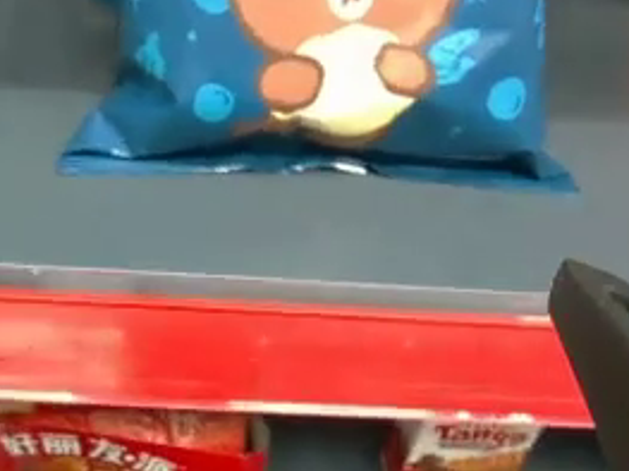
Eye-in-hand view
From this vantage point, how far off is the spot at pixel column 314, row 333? 0.295 metres
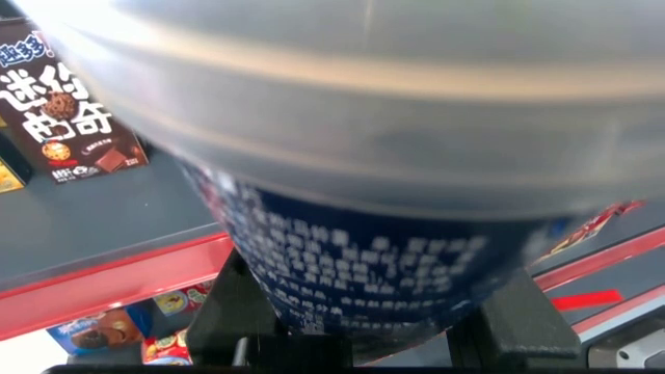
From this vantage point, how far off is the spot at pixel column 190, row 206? 0.318 metres
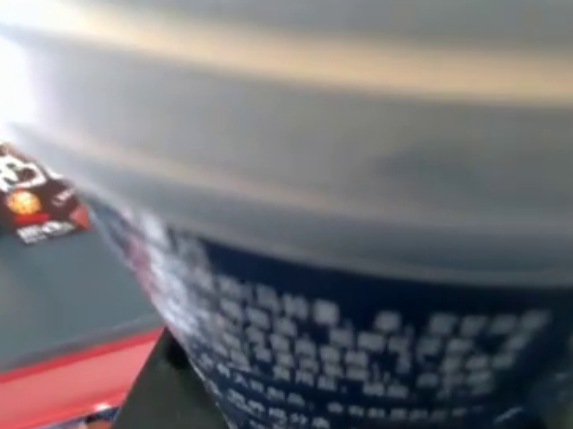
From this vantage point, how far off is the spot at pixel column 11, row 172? 0.355 metres
